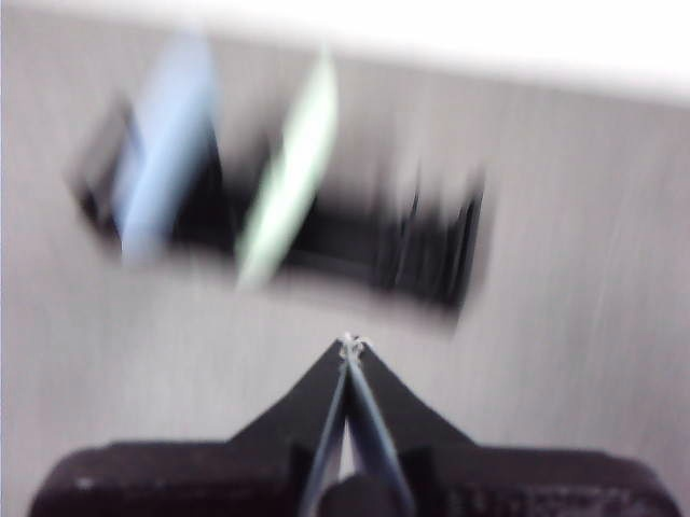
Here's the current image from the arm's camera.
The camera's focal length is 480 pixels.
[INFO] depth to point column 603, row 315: 50.0 cm
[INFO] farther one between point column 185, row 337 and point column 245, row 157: point column 245, row 157
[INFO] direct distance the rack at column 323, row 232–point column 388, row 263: 8.9 cm
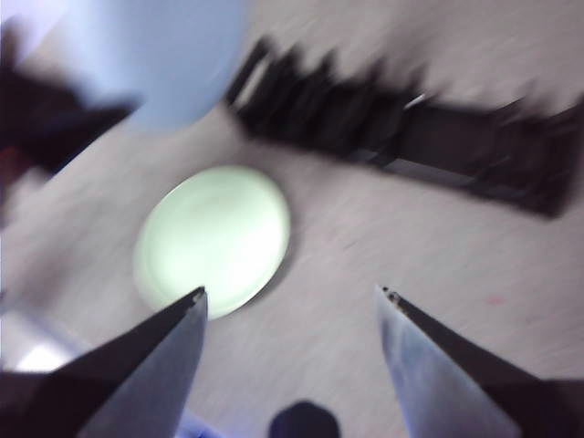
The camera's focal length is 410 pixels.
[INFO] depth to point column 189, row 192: 55.8 cm
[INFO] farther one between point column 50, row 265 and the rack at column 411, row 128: point column 50, row 265
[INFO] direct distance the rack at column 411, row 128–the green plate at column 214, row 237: 28.5 cm
